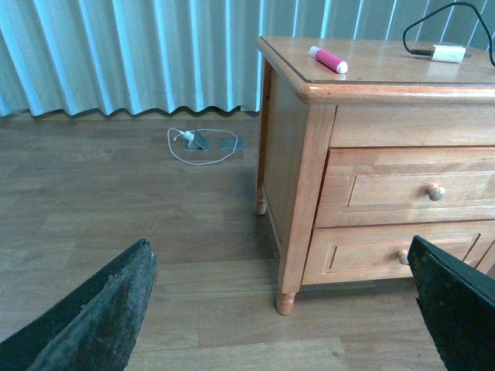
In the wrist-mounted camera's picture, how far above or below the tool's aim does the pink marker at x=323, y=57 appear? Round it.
Up 1 centimeter
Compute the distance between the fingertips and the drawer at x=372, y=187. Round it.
43 centimeters
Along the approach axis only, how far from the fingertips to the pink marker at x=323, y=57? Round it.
42 centimeters
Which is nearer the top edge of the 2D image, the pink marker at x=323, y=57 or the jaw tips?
The pink marker at x=323, y=57
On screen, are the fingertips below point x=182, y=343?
No
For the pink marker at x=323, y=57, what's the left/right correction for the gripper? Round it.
Right 11 centimeters
